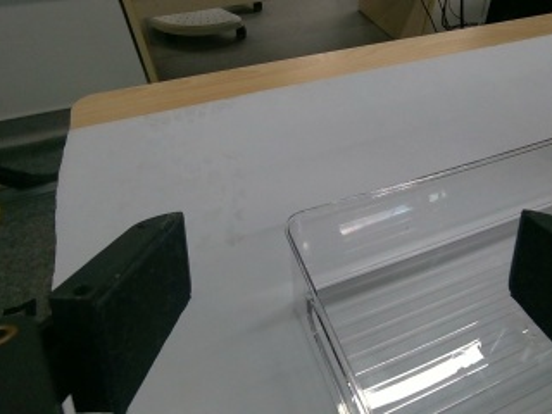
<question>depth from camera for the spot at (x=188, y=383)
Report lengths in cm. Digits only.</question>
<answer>21</answer>
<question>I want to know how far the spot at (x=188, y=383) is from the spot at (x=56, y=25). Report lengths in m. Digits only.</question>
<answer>1.34</answer>
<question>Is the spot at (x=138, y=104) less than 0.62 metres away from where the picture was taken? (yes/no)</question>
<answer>yes</answer>
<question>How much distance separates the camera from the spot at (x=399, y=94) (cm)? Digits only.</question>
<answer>39</answer>
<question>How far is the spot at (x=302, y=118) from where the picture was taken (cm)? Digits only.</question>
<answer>37</answer>
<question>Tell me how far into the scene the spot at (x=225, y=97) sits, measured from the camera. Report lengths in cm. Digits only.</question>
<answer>42</answer>
